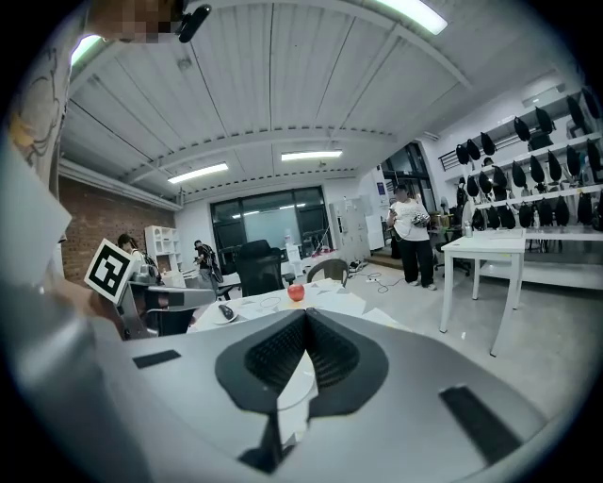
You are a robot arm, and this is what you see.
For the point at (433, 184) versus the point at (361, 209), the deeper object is the point at (433, 184).
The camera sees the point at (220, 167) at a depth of 2.21 metres.
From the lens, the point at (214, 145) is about 1.89 metres away.
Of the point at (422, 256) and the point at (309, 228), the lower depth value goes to the point at (422, 256).
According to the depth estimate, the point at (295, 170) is 3.73 metres from the camera.
